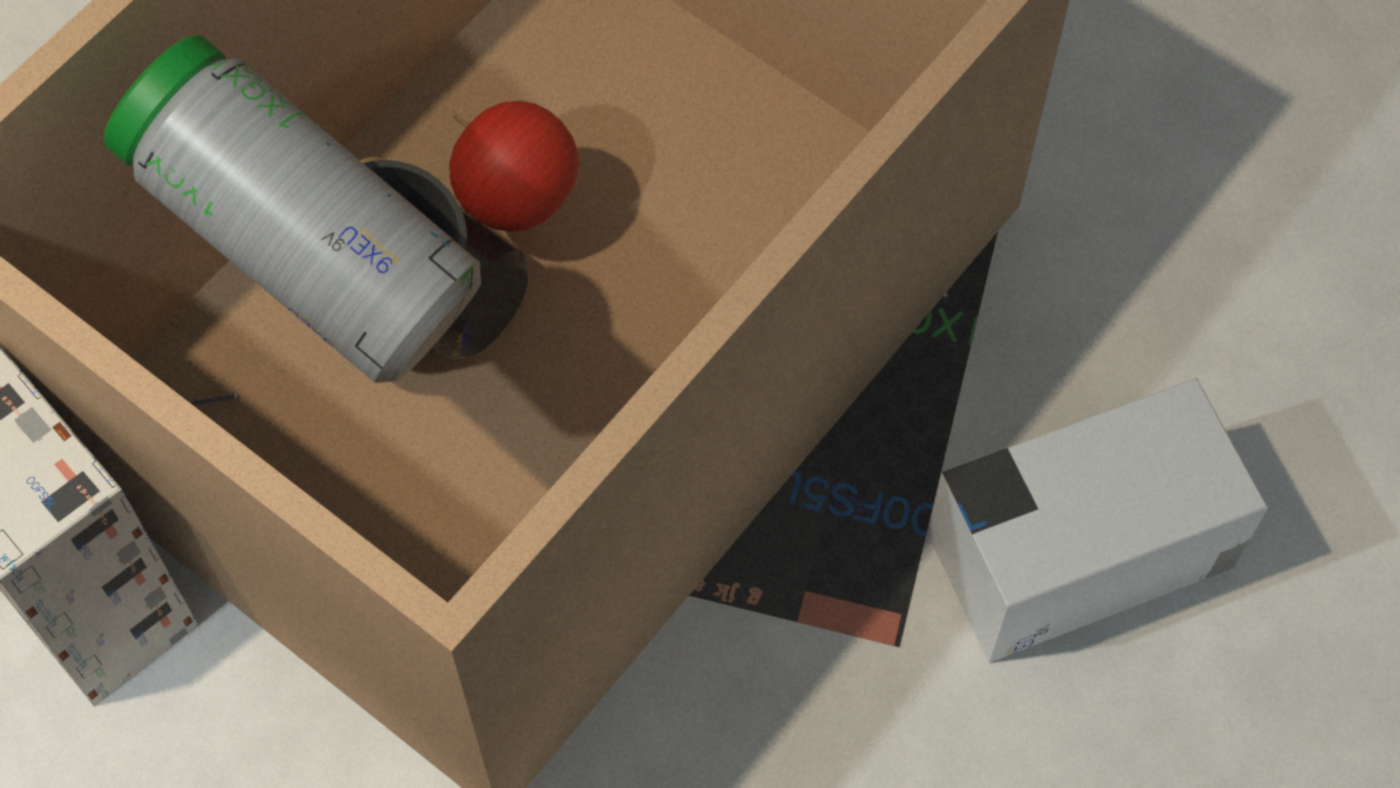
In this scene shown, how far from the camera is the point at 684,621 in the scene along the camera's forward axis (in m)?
1.058

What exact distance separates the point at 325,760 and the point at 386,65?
0.351 meters

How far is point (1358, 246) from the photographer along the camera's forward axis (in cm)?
114.4

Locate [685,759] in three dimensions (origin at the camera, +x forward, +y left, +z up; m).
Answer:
(1.029, 0.006, -0.163)

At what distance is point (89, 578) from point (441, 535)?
0.591 feet

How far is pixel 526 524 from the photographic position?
841mm

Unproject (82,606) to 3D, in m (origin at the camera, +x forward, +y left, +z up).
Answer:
(0.964, 0.258, -0.089)

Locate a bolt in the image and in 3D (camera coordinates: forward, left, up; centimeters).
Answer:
[213,399], at (110.0, 23.2, -0.3)

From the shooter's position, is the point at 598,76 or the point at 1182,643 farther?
the point at 598,76

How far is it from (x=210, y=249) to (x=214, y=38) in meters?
0.139

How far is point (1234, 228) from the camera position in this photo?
1149mm

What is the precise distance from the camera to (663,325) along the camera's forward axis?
1122 mm

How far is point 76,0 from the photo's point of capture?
1209 mm

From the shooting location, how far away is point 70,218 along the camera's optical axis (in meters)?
0.999

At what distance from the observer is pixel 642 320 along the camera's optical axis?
1.123 metres

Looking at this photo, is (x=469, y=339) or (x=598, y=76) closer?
(x=469, y=339)

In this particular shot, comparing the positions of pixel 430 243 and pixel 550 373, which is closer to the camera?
pixel 430 243

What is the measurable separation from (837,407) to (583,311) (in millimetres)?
136
